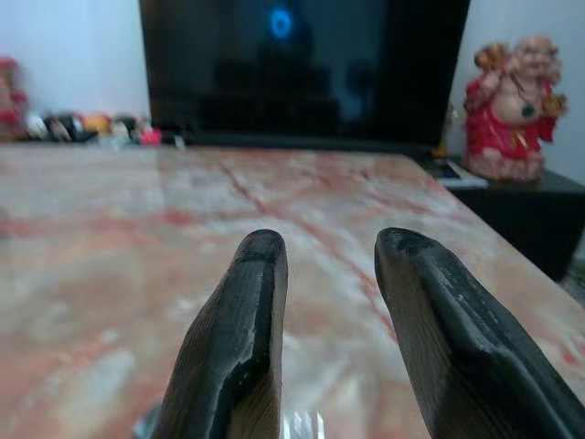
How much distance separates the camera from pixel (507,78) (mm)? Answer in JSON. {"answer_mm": 1232}
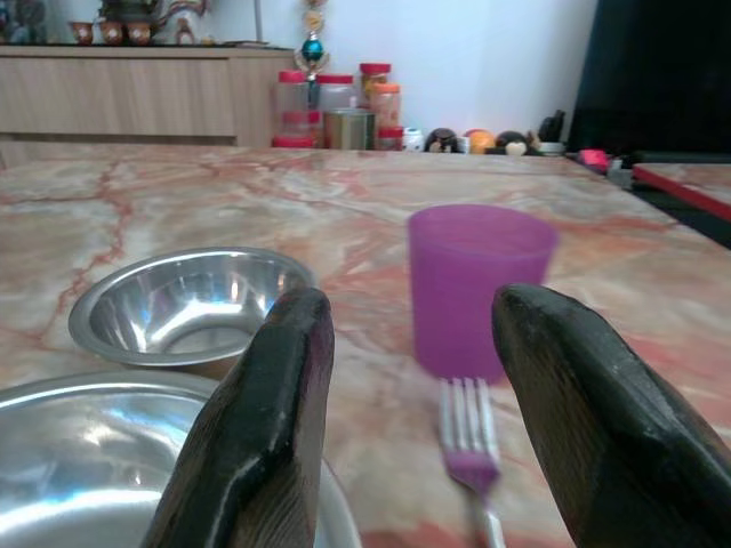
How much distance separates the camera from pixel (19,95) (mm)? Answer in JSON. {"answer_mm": 966}
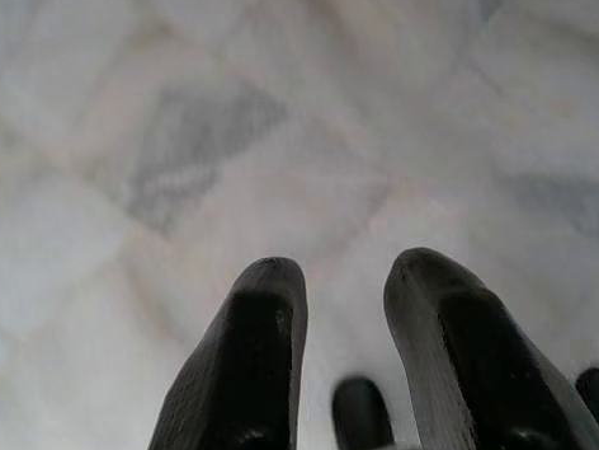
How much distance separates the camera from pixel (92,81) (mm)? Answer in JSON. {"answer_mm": 794}
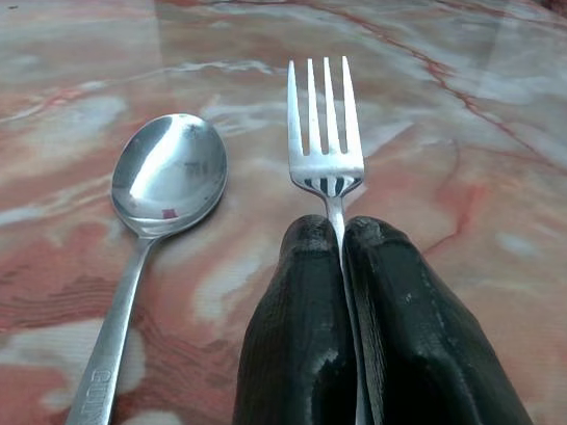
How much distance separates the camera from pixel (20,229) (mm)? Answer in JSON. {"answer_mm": 147}
